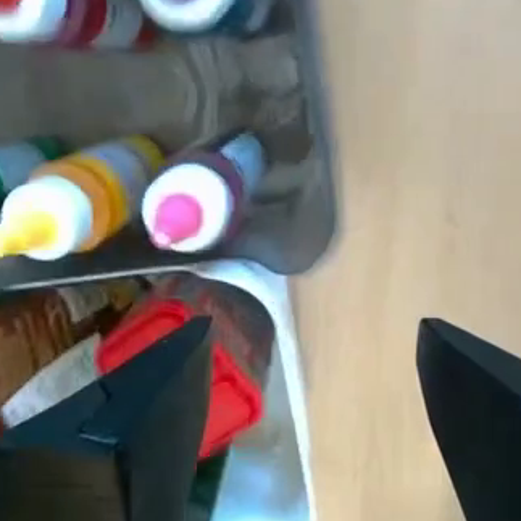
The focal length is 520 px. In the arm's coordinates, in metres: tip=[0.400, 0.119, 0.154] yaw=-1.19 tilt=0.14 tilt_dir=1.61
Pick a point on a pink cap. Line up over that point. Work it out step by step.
Pink cap: pixel (184, 210)
Spot straight below the gripper: (330, 193)
Gap right in the picture: about -0.044 m
Gap up in the picture: about 0.014 m (measured parallel to the ground, though from here the point appears below the landing spot)
Picture right, in the arm's axes = (cos(yaw), sin(yaw)) = (cos(-1.19), sin(-1.19)) = (0.372, -0.928)
Picture up, in the arm's axes = (-sin(yaw), cos(yaw)) = (0.928, 0.372)
Move = gap right * picture right + gap up * picture up = -0.044 * (0.372, -0.928) + 0.014 * (0.928, 0.372) = (-0.003, 0.046) m
New position = tip + move = (0.400, 0.119) + (-0.003, 0.046) = (0.397, 0.165) m
Distance to move = sqrt((-0.003)^2 + 0.046^2) = 0.046 m
Lined up already (within 0.02 m)? 0.046 >= 0.02, so no
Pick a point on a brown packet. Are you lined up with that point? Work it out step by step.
Brown packet: pixel (21, 355)
Spot straight below the gripper: (330, 193)
Gap right in the picture: about -0.118 m
Gap up in the picture: about -0.051 m
Picture right, in the arm's axes = (cos(yaw), sin(yaw)) = (cos(-1.19), sin(-1.19)) = (0.372, -0.928)
Picture up, in the arm's axes = (-sin(yaw), cos(yaw)) = (0.928, 0.372)
Move = gap right * picture right + gap up * picture up = -0.118 * (0.372, -0.928) + (-0.051) * (0.928, 0.372) = (-0.091, 0.091) m
New position = tip + move = (0.400, 0.119) + (-0.091, 0.091) = (0.309, 0.210) m
Distance to move = sqrt((-0.091)^2 + 0.091^2) = 0.129 m
Lined up (within 0.02 m)? 0.129 >= 0.02, so no
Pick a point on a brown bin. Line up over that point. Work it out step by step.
Brown bin: pixel (286, 145)
Spot straight below the gripper: (330, 193)
Gap right in the picture: about -0.023 m
Gap up in the picture: about 0.024 m
Picture right, in the arm's axes = (cos(yaw), sin(yaw)) = (cos(-1.19), sin(-1.19)) = (0.372, -0.928)
Picture up, in the arm's axes = (-sin(yaw), cos(yaw)) = (0.928, 0.372)
Move = gap right * picture right + gap up * picture up = -0.023 * (0.372, -0.928) + 0.024 * (0.928, 0.372) = (0.014, 0.030) m
New position = tip + move = (0.400, 0.119) + (0.014, 0.030) = (0.414, 0.149) m
Distance to move = sqrt(0.014^2 + 0.030^2) = 0.033 m
Lined up already (within 0.02 m)? 0.033 >= 0.02, so no
